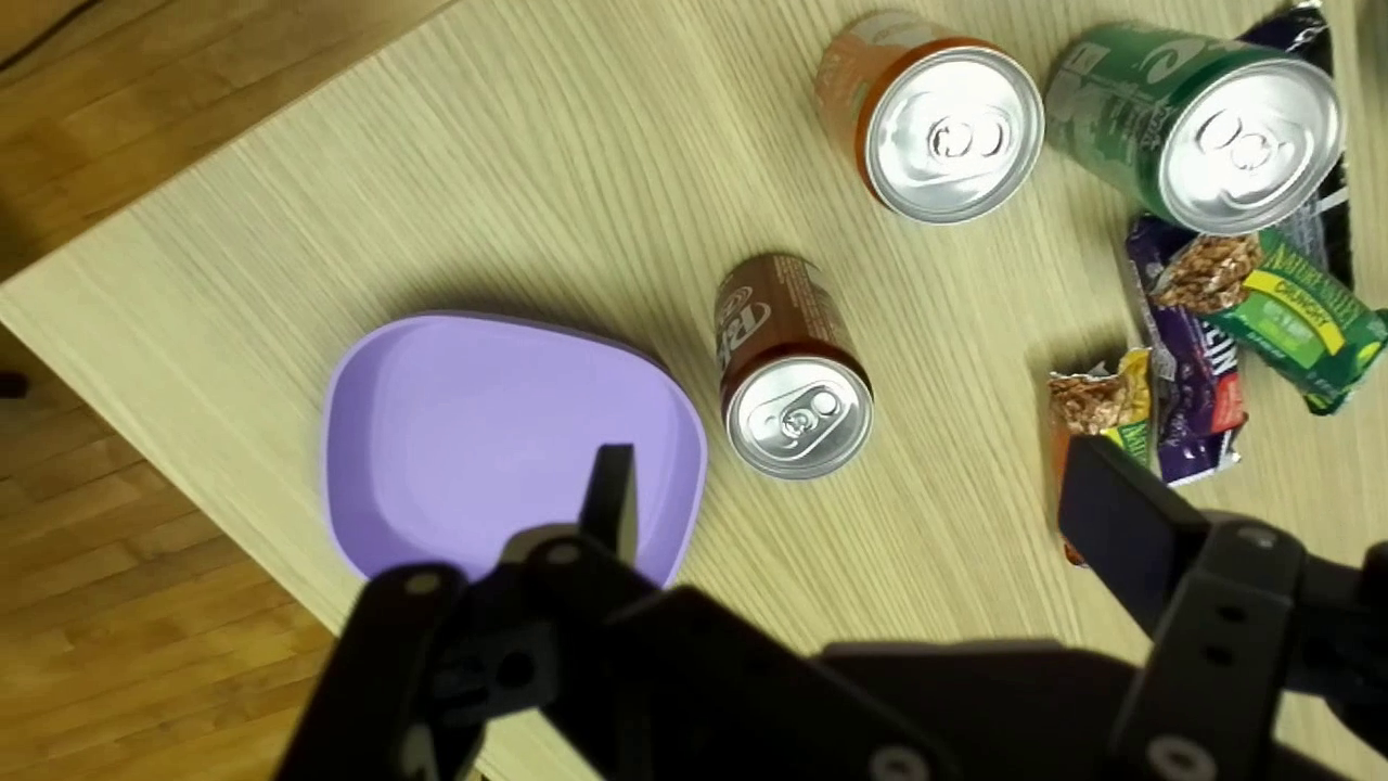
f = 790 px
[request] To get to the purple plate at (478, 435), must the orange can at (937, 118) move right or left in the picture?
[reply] left
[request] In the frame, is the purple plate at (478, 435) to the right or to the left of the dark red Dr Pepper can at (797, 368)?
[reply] left
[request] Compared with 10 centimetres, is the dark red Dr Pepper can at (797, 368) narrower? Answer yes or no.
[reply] yes
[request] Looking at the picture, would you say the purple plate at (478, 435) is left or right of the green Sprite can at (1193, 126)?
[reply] left
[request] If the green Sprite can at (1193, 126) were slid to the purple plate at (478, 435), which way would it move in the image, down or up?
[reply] down
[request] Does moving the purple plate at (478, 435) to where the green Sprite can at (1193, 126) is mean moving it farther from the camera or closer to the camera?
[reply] closer
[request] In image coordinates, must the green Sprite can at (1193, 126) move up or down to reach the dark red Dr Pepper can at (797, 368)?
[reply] down
